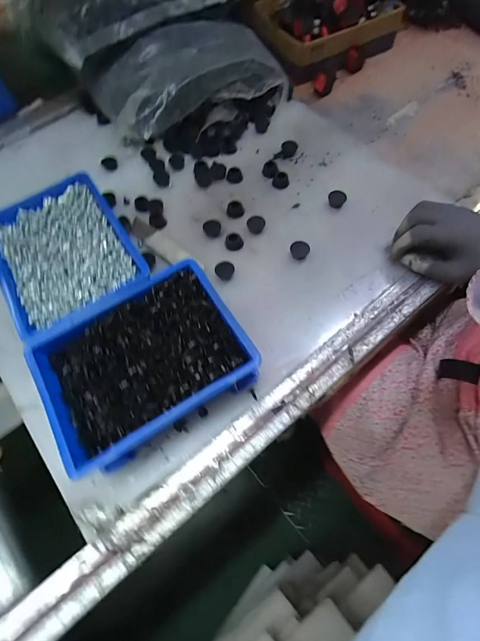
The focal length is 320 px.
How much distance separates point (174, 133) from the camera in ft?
1.592

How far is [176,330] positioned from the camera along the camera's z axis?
32.6 cm

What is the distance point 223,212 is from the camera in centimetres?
45.6

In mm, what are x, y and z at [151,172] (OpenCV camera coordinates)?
(-130, -217, 482)

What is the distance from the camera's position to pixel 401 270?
405 mm

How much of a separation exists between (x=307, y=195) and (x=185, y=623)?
1161 millimetres

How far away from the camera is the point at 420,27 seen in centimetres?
63.9

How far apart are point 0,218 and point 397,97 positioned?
636 millimetres

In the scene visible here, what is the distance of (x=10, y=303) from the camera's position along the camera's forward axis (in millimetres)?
343

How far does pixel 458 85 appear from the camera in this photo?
56.0 cm

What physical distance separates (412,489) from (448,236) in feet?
0.957

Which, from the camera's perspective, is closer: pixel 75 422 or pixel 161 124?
pixel 75 422

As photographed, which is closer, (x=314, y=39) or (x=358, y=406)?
(x=358, y=406)

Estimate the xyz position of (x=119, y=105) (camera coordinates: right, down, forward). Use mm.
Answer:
(-168, -299, 460)

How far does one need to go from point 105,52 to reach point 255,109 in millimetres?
223

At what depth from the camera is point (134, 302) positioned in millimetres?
337

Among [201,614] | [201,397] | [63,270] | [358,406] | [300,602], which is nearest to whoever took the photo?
[201,397]

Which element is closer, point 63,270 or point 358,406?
point 63,270

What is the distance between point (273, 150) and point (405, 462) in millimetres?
468

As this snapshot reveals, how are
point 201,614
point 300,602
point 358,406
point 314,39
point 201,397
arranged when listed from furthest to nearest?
1. point 201,614
2. point 300,602
3. point 314,39
4. point 358,406
5. point 201,397

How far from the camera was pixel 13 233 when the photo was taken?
0.398 m

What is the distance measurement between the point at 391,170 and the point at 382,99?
17.4 centimetres

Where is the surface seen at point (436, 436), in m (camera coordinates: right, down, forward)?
(0.226, 0.134, 0.369)
